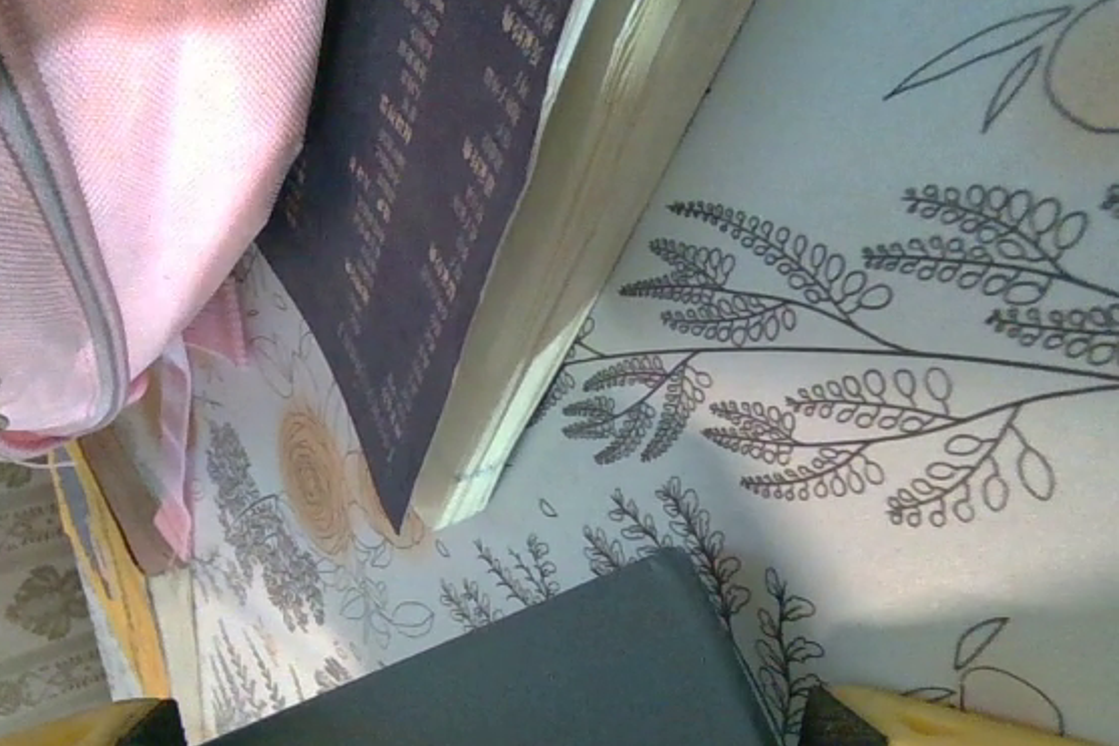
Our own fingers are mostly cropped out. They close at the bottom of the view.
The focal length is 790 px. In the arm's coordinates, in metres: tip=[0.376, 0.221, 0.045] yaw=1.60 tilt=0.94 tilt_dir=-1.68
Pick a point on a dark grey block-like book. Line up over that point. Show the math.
Dark grey block-like book: pixel (515, 694)
Where the gripper would land: (497, 728)
Offset right in the picture ~ -0.002 m
Offset up in the picture ~ 0.002 m
Picture right, in the arm's axes = (cos(yaw), sin(yaw)) = (cos(1.60), sin(1.60)) = (-0.029, 1.000)
Picture up, in the arm's axes = (-sin(yaw), cos(yaw)) = (-1.000, -0.029)
Move = offset right * picture right + offset up * picture up = -0.002 * (-0.029, 1.000) + 0.002 * (-1.000, -0.029) = (-0.002, -0.002) m
New position = tip + move = (0.376, 0.221) + (-0.002, -0.002) = (0.374, 0.219) m
Length of the move = sqrt((-0.002)**2 + (-0.002)**2) = 0.003 m
Lined up before the move (within 0.02 m)? 0.003 < 0.02, so yes
